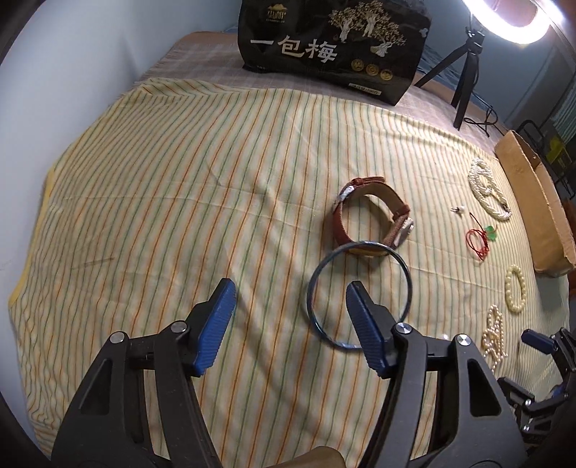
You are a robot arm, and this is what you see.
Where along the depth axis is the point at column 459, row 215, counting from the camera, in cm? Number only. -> 17.9
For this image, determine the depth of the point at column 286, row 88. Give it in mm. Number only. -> 234
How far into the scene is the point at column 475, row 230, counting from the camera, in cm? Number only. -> 17.2
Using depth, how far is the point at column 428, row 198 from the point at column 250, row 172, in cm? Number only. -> 16.6
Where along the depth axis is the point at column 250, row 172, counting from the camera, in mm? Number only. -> 165
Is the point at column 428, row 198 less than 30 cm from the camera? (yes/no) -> Yes.
